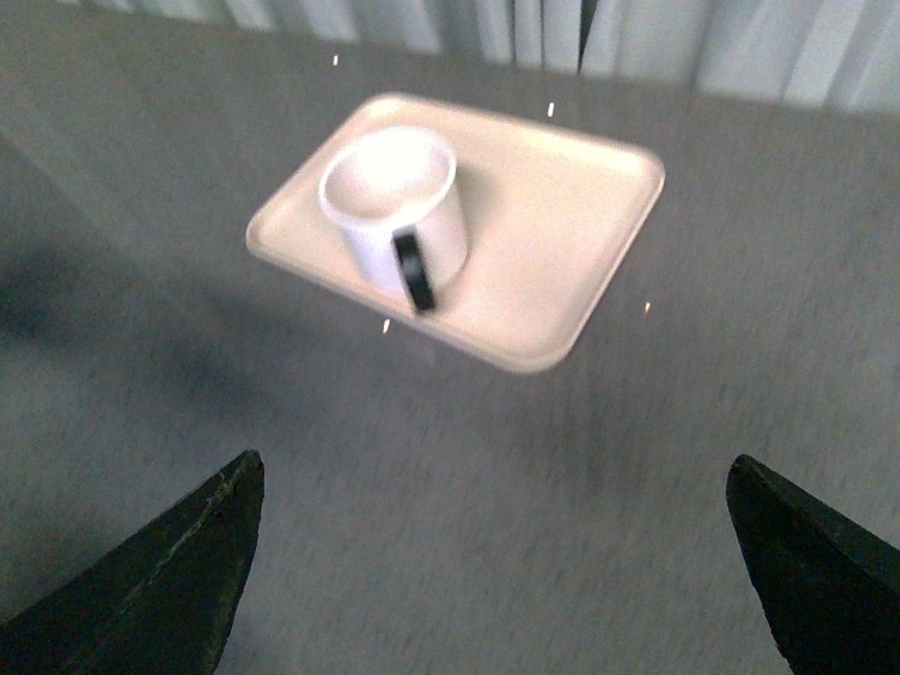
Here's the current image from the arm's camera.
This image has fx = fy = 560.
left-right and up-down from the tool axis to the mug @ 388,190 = left by 6 centimeters and down by 4 centimeters
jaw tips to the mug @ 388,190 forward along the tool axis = 35 centimeters
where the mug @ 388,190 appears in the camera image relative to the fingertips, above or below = above
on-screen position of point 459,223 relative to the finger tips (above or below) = above
